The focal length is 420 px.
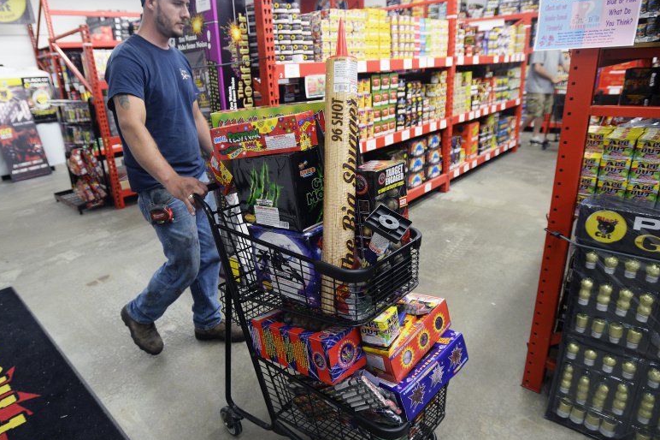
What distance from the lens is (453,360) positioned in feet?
5.07

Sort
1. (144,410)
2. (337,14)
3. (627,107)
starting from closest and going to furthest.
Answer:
(627,107), (144,410), (337,14)

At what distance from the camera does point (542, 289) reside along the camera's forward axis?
195 cm

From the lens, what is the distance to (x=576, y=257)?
169cm

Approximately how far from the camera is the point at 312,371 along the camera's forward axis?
1.35 metres

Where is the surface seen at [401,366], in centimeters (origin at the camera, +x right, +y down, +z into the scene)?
(22, 46, 136)

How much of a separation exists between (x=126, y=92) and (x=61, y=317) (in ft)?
6.21

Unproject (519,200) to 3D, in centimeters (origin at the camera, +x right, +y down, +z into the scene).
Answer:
(199, -21, 467)

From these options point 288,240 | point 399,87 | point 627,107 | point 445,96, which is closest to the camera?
point 288,240

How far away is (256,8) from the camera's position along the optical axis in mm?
2676

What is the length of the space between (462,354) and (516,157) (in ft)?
18.9

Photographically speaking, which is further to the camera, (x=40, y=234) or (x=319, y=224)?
(x=40, y=234)

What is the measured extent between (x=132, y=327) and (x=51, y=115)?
25.2ft

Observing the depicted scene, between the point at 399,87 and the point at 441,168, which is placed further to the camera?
the point at 441,168

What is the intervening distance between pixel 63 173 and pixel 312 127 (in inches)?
322

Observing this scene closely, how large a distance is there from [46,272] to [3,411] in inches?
69.3

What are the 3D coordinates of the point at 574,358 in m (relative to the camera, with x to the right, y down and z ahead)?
(0.96, 0.55, 1.78)

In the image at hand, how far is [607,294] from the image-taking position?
1647 mm

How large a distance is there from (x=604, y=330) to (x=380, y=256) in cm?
104

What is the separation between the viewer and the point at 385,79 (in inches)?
151

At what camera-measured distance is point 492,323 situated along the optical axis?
257cm

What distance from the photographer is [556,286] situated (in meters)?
1.90

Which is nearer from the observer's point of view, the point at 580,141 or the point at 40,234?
the point at 580,141
